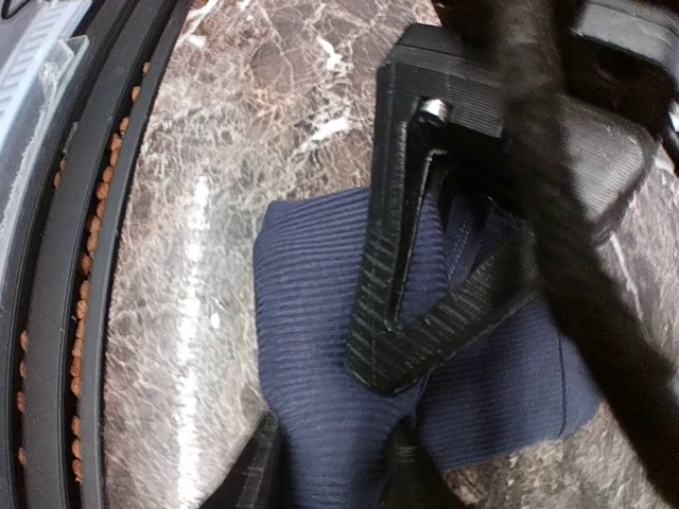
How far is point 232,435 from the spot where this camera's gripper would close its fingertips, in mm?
36

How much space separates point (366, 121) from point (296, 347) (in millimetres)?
105

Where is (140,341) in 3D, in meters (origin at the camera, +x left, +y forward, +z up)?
(0.067, 0.114, -0.031)

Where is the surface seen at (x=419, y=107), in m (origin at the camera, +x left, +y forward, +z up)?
(-0.020, 0.076, 0.033)

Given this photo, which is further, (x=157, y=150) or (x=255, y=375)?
(x=157, y=150)

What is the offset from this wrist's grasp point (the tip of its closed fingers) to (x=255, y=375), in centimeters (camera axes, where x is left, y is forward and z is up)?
(2.5, 2.1, 1.2)

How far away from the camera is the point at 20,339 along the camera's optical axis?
108 mm

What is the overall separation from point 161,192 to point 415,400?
11.7 centimetres

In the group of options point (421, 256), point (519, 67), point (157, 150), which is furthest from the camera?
point (157, 150)

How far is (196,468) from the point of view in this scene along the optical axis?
4.01 inches

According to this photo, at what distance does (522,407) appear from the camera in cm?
10.5

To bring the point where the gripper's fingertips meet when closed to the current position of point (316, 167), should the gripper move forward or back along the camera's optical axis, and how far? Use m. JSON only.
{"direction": "forward", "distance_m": 0.047}

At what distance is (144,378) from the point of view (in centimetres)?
11.0

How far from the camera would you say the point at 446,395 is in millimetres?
107

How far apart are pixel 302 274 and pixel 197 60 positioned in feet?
0.44

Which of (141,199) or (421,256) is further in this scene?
(141,199)

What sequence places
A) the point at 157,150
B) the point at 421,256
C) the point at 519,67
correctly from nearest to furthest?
the point at 519,67 < the point at 421,256 < the point at 157,150

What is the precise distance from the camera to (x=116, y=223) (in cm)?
12.6

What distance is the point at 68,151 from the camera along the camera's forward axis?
0.442ft

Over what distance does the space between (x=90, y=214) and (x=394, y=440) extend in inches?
5.49

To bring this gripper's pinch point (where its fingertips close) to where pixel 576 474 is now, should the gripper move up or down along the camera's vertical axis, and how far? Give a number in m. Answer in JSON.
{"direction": "down", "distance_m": 0.040}

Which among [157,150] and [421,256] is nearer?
[421,256]

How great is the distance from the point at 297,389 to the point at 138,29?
8.19 inches

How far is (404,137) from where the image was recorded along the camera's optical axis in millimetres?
77

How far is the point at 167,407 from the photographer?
108 millimetres

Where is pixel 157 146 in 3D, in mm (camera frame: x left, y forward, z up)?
(73, 138, 46)
